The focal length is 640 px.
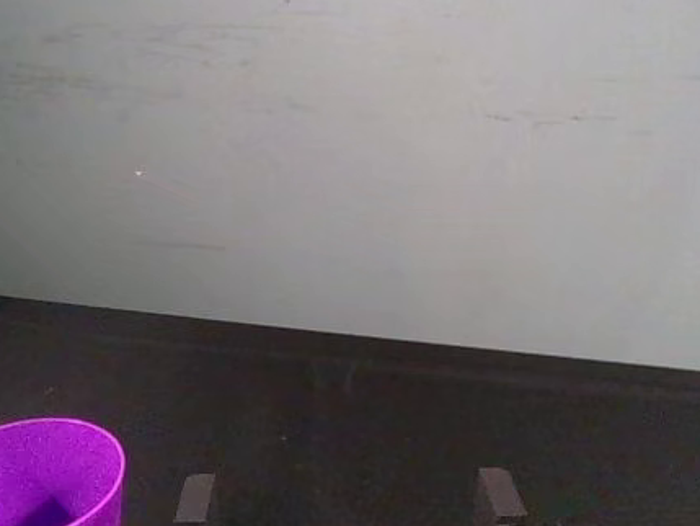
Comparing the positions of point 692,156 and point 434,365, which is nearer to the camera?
point 434,365

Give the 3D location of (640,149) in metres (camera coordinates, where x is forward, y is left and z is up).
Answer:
(0.727, -0.318, 0.125)

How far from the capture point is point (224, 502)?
1.049 ft

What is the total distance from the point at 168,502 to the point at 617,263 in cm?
62.2

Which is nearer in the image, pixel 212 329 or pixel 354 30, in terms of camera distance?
pixel 212 329

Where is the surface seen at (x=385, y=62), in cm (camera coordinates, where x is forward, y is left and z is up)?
(70.8, -3.9, 22.0)

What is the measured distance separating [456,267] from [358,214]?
134 mm

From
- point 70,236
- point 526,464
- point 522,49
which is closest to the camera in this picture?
point 526,464

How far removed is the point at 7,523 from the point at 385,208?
0.59 meters

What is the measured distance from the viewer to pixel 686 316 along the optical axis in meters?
0.79

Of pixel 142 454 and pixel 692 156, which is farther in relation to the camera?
pixel 692 156

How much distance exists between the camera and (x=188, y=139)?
0.75 meters

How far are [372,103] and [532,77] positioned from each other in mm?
174

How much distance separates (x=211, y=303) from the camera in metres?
0.82

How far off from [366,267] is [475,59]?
0.881ft

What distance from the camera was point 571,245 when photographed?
0.77 meters

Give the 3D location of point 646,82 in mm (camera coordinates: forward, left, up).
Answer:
(702, -315, 192)

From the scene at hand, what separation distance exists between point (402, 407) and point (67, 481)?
9.07 inches

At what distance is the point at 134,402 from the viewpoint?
389 millimetres

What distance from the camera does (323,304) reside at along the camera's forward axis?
32.07 inches

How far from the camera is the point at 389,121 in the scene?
0.73 meters

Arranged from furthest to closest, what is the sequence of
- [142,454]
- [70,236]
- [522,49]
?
[70,236]
[522,49]
[142,454]

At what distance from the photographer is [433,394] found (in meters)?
0.43
